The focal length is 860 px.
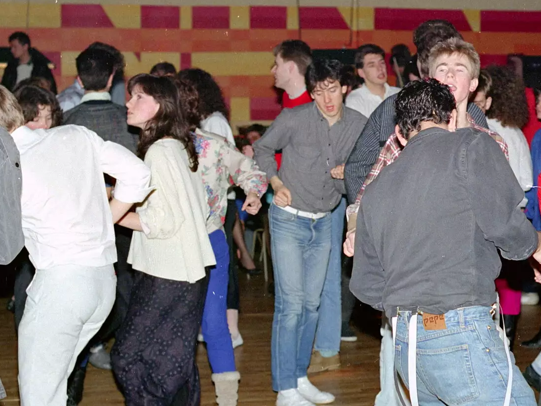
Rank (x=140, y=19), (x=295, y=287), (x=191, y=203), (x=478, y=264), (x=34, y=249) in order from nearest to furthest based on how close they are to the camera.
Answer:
(x=478, y=264) < (x=34, y=249) < (x=191, y=203) < (x=295, y=287) < (x=140, y=19)

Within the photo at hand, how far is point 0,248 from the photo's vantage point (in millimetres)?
2525

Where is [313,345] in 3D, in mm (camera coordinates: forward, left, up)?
(4636, -231, -767)

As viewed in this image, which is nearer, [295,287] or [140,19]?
[295,287]

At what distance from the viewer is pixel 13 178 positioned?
2498 mm

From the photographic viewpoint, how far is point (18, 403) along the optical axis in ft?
14.3

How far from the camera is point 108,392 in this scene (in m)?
4.56

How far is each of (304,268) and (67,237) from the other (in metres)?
1.64

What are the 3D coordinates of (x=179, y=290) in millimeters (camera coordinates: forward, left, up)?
(3481, 363, -350)

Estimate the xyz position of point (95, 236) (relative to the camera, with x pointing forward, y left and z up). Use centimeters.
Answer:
(288, 58, -11)

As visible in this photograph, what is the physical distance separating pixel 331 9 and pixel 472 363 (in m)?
7.93

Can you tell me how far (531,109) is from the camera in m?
6.16

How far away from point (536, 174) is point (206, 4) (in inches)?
200

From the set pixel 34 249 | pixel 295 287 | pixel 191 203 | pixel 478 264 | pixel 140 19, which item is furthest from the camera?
pixel 140 19

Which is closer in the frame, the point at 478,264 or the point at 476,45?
the point at 478,264

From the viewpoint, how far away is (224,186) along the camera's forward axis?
13.0 feet

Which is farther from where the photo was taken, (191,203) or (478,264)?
(191,203)

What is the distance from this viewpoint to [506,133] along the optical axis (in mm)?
4786

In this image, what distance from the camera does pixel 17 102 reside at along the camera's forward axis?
119 inches

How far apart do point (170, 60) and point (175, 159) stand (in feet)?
20.5

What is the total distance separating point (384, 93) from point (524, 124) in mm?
1140

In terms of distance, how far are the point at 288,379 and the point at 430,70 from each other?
73.3 inches

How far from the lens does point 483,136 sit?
88.0 inches
